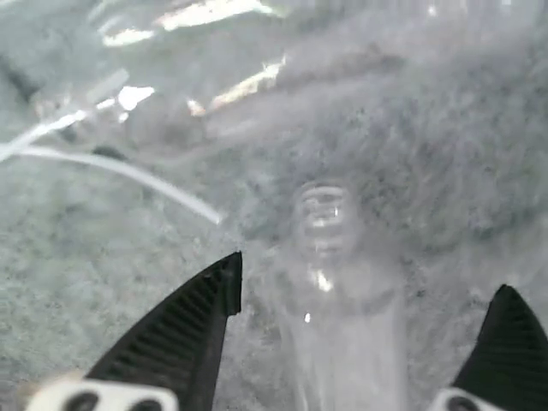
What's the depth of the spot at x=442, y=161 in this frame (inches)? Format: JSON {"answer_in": 5.0}
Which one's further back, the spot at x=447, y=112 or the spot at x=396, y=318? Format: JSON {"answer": "spot at x=396, y=318"}
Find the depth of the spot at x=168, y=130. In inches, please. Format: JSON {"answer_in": 4.9}
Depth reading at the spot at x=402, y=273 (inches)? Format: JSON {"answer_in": 5.8}
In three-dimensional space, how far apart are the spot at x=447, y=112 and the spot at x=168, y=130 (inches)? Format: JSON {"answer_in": 3.5}
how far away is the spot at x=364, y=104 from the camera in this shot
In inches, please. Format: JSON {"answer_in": 4.7}
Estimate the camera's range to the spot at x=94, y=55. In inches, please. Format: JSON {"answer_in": 4.5}
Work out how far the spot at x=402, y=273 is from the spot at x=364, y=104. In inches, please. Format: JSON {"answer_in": 2.6}
